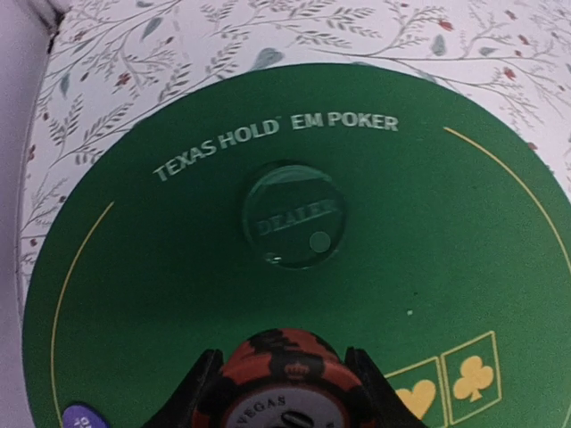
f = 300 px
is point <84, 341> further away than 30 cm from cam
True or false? False
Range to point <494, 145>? Somewhere near 0.19 m.
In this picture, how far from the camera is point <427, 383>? That's 0.15 m.
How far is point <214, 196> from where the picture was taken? Approximately 0.18 m.
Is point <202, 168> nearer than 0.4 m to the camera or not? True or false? True
